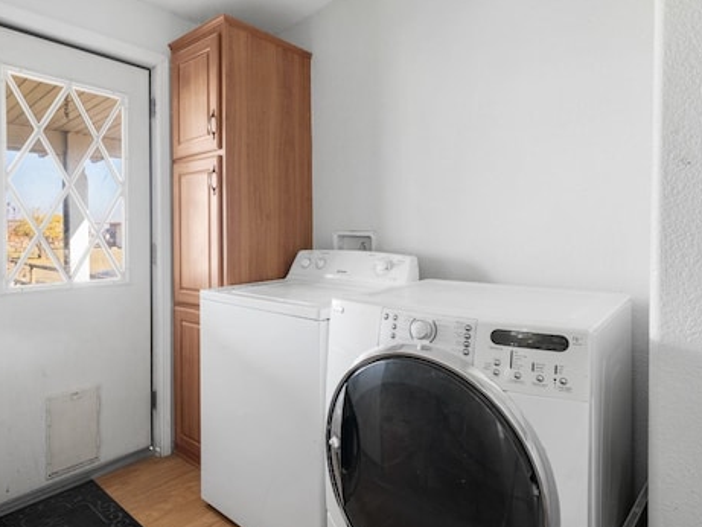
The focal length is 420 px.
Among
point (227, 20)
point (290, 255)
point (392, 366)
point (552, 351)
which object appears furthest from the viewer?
point (290, 255)

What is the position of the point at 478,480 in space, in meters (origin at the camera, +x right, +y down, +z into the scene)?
(0.28, 0.48, 0.98)

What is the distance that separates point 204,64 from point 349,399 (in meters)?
1.72

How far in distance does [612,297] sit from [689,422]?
472mm

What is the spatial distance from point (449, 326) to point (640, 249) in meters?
0.82

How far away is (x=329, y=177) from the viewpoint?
225 cm

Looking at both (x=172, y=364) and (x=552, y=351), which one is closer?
(x=552, y=351)

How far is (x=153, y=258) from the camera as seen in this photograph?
7.33 feet

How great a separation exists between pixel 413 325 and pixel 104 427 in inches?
72.8

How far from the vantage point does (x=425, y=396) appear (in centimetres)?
105

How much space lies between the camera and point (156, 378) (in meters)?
2.25

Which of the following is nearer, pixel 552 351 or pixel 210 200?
pixel 552 351

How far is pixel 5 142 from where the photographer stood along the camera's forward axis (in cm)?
169

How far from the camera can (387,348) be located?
1.12m

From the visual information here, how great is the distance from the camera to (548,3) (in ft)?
5.05

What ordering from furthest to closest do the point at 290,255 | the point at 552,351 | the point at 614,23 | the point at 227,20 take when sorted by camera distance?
the point at 290,255 > the point at 227,20 > the point at 614,23 > the point at 552,351

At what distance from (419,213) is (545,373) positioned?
1.12m

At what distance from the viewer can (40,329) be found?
6.00 feet

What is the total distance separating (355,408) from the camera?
1.20m

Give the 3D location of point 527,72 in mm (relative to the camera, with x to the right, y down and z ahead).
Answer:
(657, -721, 1602)

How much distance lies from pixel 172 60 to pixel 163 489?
7.14 feet

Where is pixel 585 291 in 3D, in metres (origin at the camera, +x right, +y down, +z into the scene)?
(0.77, 0.09, 1.46)

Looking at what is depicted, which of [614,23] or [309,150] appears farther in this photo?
[309,150]
